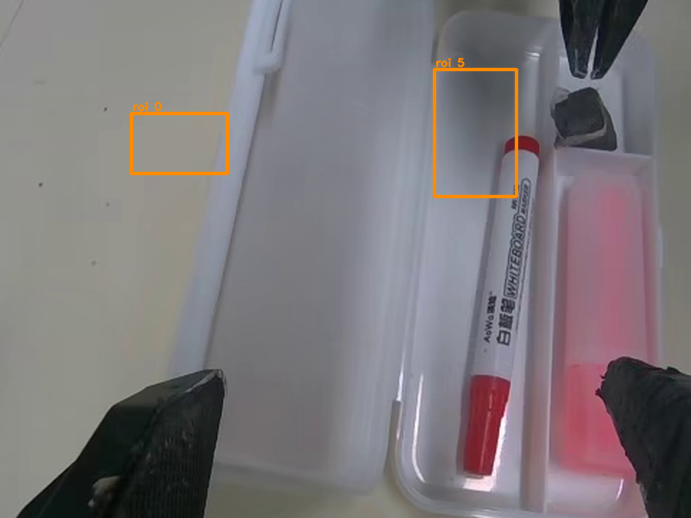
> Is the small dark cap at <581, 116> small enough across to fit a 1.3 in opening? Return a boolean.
true
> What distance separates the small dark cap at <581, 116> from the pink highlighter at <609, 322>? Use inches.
3.3 in
